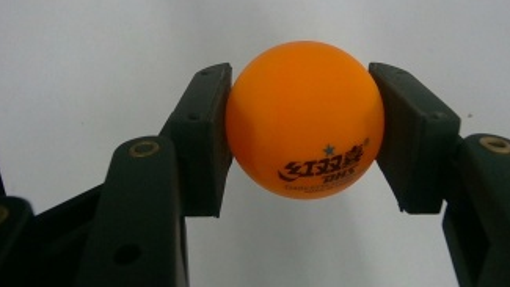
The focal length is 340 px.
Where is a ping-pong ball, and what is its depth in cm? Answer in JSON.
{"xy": [305, 110], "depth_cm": 8.2}
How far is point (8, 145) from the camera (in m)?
0.225
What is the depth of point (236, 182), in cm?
20.3
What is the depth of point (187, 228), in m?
0.207
